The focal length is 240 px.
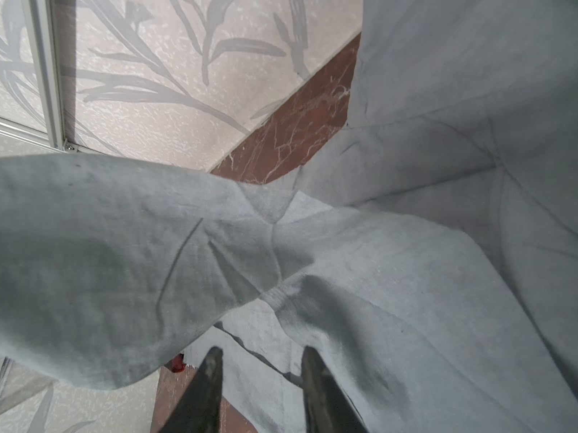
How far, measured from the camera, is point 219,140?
63.7 cm

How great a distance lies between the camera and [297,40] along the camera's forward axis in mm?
403

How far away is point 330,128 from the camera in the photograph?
352 millimetres

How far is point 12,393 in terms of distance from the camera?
0.489 m

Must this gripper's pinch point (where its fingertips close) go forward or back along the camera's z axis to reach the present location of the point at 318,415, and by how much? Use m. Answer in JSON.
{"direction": "back", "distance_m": 0.023}

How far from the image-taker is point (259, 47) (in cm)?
41.4

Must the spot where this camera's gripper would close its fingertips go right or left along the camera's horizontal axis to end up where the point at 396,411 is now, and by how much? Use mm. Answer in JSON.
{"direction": "right", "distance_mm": 94}

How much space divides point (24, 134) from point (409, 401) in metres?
0.962

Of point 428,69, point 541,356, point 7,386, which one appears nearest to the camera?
point 541,356

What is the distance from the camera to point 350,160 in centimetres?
29.1

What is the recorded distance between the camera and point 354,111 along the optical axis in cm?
29.3

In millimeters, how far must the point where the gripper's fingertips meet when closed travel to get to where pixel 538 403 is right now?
167

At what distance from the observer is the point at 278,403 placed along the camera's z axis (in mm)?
294

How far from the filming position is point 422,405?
188 millimetres

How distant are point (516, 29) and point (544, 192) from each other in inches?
3.79

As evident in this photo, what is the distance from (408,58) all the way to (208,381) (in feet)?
0.892

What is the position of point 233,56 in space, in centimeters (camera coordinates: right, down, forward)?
(-10.1, -26.7, 42.8)

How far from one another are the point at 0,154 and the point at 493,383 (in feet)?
3.280

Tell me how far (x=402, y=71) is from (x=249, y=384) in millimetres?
400

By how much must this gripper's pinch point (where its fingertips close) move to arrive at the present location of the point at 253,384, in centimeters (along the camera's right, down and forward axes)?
(-3.8, 17.0, 24.5)

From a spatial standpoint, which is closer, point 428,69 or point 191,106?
point 428,69

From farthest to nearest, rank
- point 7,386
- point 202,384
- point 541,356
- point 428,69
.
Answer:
point 7,386
point 428,69
point 541,356
point 202,384

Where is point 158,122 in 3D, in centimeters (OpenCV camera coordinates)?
(-33.2, -22.1, 58.0)

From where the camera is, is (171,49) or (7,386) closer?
(171,49)

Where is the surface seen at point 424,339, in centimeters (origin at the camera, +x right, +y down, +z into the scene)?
(10.0, 8.7, 19.7)

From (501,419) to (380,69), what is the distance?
0.273 meters

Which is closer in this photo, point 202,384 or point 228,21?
point 202,384
